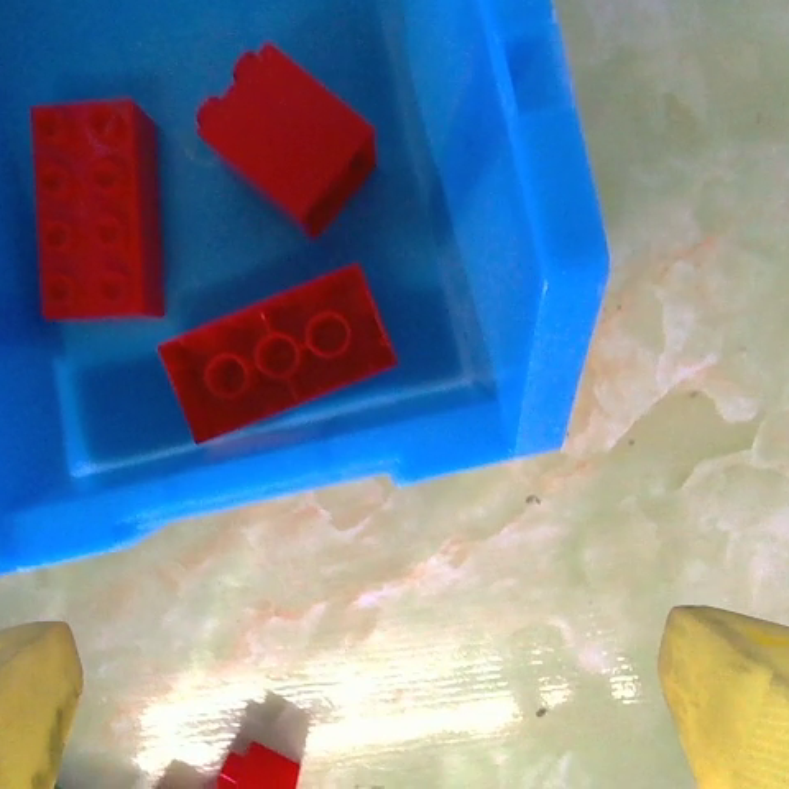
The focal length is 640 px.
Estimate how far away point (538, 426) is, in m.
0.14
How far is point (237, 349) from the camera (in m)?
0.19
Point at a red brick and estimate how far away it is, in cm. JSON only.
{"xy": [255, 763], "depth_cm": 20.9}
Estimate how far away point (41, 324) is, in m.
0.20
